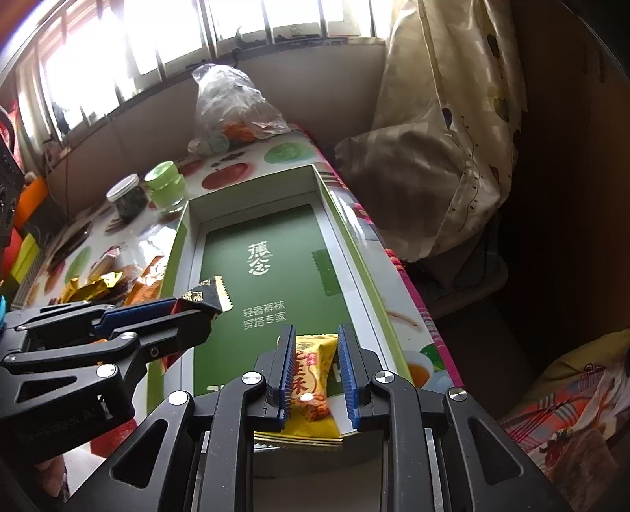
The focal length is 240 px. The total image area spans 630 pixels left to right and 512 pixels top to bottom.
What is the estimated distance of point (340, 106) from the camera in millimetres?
530

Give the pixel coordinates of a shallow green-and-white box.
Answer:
[346, 244]

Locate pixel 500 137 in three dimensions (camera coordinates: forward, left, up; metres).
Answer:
(0.315, -0.364, 0.256)

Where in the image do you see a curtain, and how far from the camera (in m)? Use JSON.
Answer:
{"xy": [453, 138], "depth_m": 0.389}

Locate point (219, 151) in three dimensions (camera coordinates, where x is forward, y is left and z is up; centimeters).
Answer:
(43.7, 19.7, 24.3)

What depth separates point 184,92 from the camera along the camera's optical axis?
1.349 feet

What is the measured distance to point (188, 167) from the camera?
0.432 metres

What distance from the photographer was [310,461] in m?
0.102

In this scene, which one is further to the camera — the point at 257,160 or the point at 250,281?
the point at 257,160

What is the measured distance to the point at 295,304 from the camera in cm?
17.4

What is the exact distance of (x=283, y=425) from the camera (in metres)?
0.067

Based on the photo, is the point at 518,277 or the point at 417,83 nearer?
the point at 417,83

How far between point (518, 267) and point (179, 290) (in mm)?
805

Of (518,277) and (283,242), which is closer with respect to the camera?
(283,242)

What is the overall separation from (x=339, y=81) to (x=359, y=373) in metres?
0.655

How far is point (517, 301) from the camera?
55.8 centimetres

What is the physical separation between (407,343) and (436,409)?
0.083m

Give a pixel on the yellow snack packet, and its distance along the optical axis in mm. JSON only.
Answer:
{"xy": [311, 378], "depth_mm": 107}

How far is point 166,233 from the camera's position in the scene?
0.899 ft

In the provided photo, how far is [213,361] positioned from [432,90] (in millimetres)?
660
